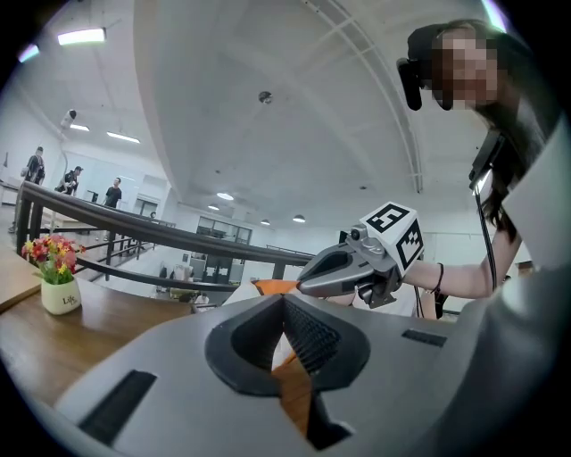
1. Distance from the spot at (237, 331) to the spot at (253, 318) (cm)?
approximately 1.5 centimeters
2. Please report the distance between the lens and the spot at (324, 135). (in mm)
approximately 2213 millimeters
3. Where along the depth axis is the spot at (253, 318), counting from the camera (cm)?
approximately 7.4 centimeters
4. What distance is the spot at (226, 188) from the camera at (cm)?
approximately 440.1 centimeters
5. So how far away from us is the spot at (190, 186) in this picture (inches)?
approximately 169.5 inches
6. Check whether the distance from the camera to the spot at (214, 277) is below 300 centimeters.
no
